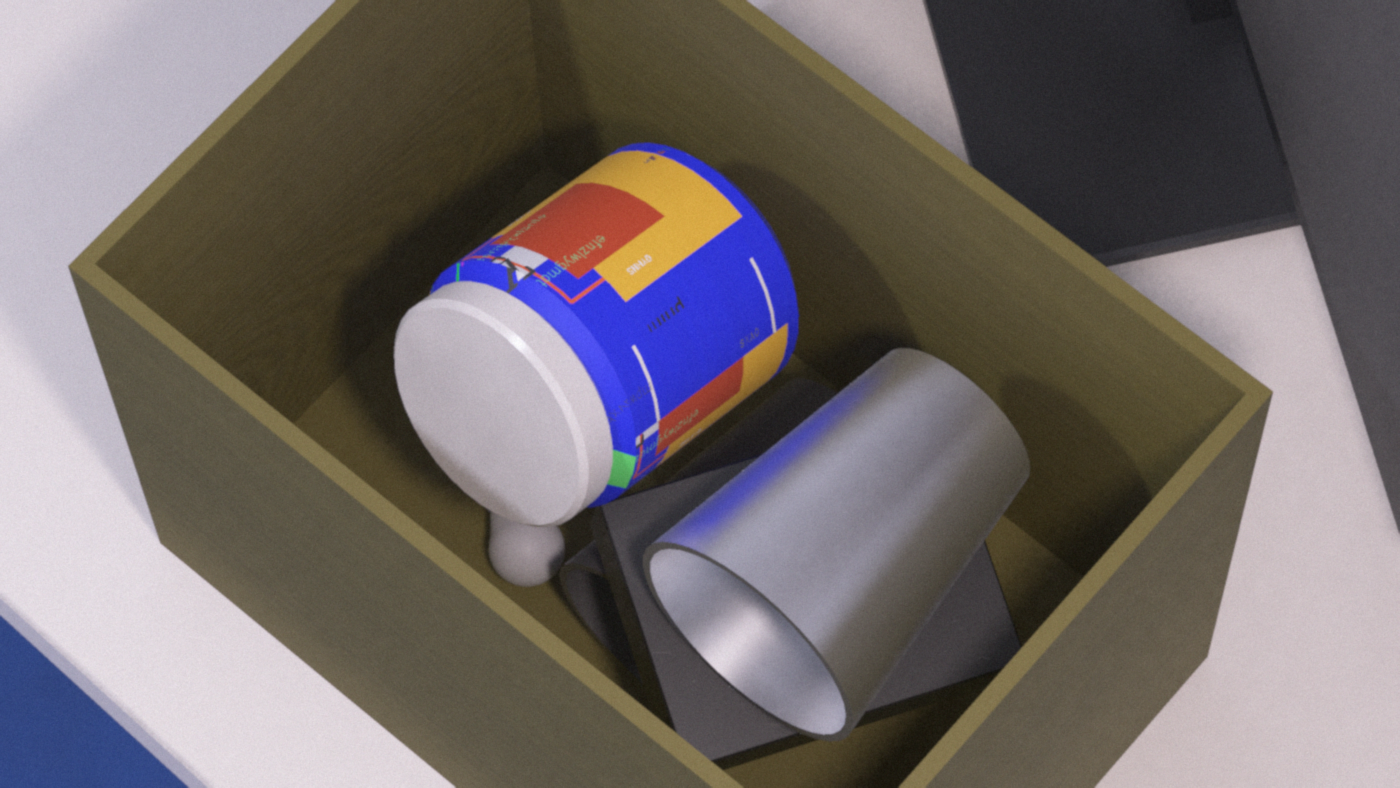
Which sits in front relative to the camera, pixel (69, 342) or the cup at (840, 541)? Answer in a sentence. Of pixel (69, 342) and the cup at (840, 541), nearest the camera position is the cup at (840, 541).
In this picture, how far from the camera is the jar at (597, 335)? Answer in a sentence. The jar at (597, 335) appears at a camera distance of 1.4 m.
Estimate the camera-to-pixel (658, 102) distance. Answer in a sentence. Pixel (658, 102) appears at a camera distance of 1.5 m.
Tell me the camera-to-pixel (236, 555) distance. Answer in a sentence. From the viewpoint of this photo, pixel (236, 555) is 1.5 m away.
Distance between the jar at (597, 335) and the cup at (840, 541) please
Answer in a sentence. Going straight from the jar at (597, 335) to the cup at (840, 541) covers 0.1 m.
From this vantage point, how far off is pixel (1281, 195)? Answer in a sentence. The camera sees pixel (1281, 195) at a depth of 1.6 m.
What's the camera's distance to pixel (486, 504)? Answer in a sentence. In this image, the depth of pixel (486, 504) is roughly 1.4 m.
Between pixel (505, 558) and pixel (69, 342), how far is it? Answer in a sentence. Pixel (69, 342) and pixel (505, 558) are 0.2 m apart.
